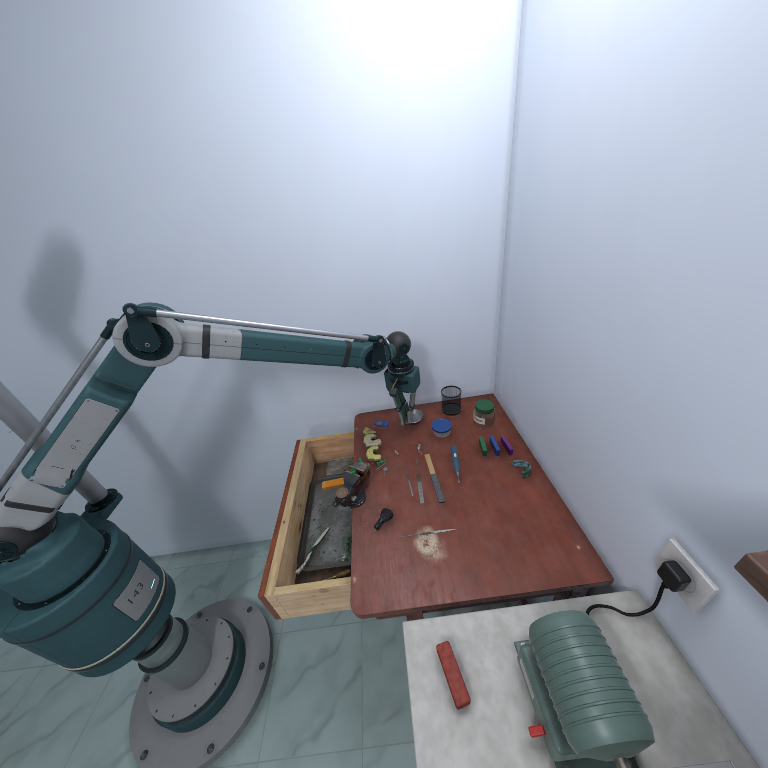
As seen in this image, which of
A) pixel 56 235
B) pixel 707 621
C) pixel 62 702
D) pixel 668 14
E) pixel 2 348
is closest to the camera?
pixel 668 14

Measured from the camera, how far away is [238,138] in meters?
0.837

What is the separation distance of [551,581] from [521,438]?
484 mm

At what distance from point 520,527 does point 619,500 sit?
266mm

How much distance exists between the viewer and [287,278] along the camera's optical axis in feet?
3.422

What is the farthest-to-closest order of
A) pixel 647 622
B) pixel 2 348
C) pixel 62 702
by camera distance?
pixel 62 702 → pixel 2 348 → pixel 647 622

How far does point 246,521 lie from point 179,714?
75.1cm

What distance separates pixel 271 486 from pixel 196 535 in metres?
0.636

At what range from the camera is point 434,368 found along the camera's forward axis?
1275 millimetres

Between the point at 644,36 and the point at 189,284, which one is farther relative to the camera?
the point at 189,284

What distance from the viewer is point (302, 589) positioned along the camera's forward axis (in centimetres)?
81.1

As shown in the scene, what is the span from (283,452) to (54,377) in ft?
2.998

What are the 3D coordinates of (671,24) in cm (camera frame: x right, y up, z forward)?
(39.3, 49.2, 41.8)

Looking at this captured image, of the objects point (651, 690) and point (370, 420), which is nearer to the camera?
point (651, 690)

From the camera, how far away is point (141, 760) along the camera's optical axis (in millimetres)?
1125

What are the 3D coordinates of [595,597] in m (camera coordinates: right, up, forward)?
(0.447, -0.451, 0.646)

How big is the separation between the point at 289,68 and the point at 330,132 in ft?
0.507

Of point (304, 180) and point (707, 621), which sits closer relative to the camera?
point (707, 621)

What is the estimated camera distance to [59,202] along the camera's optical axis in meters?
0.887

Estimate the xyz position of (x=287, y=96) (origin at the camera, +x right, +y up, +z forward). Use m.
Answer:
(-0.252, 0.752, 0.799)

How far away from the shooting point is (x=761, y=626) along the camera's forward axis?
420mm

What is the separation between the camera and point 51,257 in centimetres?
96.1

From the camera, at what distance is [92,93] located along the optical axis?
77.2 centimetres
